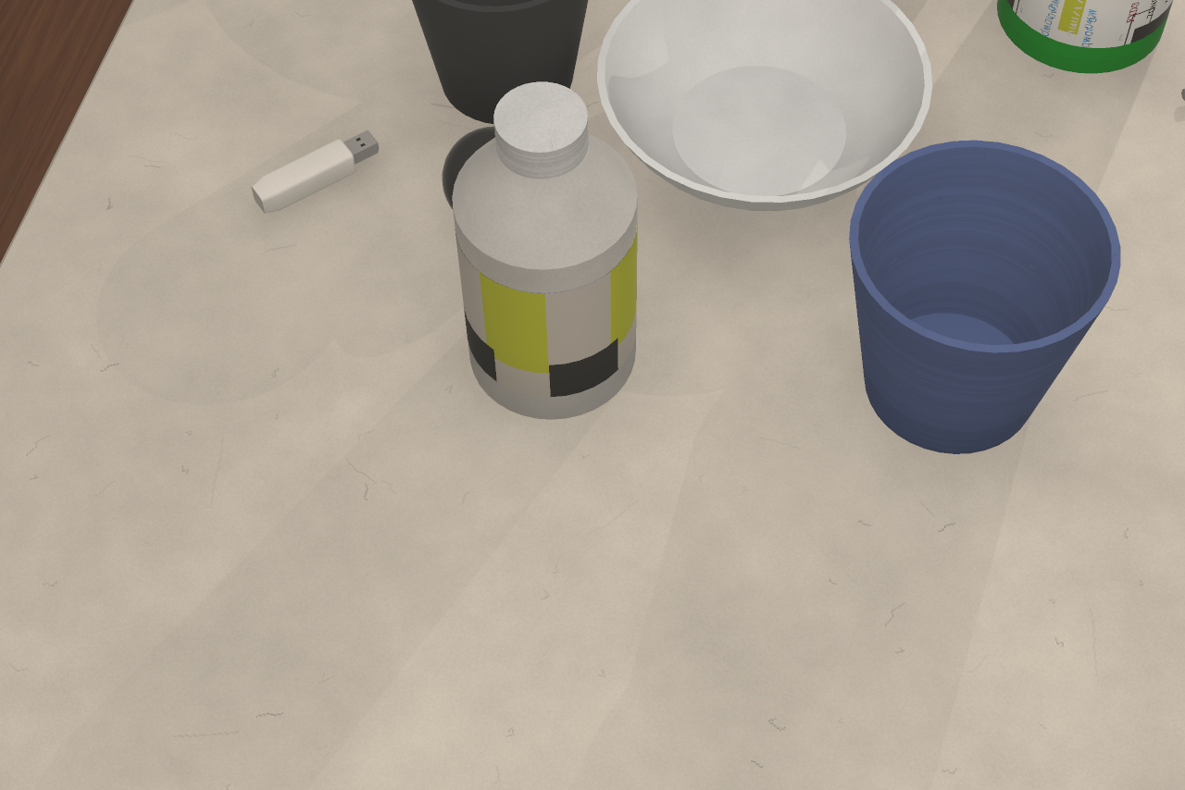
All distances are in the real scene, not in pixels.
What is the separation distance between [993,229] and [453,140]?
0.22 m

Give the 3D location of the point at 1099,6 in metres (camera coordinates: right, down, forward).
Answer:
(0.200, -0.153, 0.775)

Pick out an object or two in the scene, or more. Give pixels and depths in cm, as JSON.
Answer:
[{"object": "bowl", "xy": [765, 94], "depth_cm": 79.6}, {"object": "cup", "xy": [974, 281], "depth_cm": 72.1}]

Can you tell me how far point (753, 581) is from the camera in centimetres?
67.7

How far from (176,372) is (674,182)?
0.651 ft

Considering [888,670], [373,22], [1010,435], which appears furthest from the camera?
[373,22]

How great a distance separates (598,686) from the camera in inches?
25.81

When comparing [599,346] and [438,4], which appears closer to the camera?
[599,346]

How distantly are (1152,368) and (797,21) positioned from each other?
20.3 centimetres

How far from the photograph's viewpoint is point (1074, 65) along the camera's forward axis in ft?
2.63

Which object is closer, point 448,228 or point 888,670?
point 888,670

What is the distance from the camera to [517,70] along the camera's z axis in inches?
29.95

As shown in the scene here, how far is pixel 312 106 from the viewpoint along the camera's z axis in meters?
0.80

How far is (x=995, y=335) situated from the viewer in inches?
28.68

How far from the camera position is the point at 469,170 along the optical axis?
0.65 m

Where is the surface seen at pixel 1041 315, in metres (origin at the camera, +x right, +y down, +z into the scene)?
(0.162, -0.028, 0.706)

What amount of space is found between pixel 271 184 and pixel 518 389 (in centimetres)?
14.1

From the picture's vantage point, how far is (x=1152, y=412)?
0.71 m
